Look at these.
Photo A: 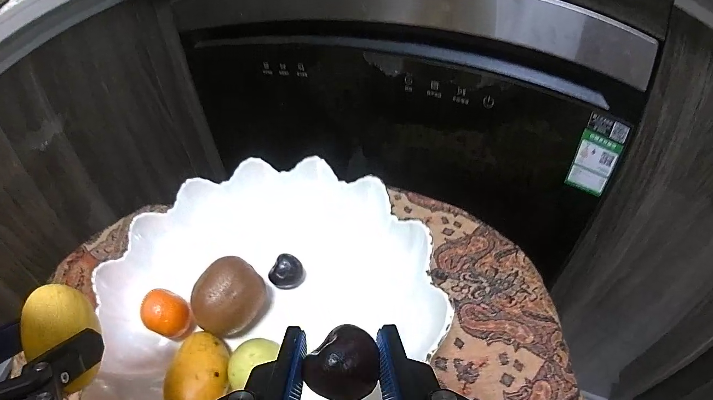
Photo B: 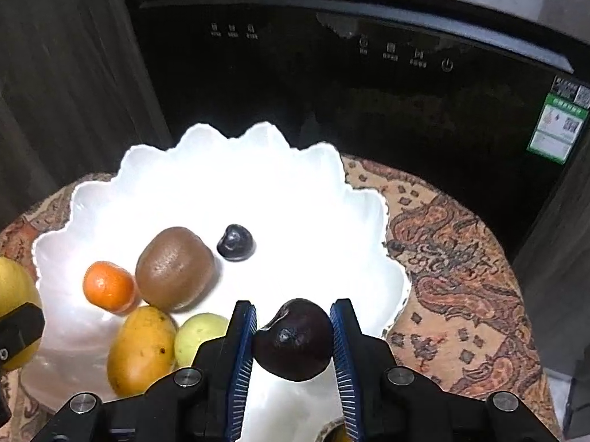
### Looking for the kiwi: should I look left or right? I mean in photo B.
left

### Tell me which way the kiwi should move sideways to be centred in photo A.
right

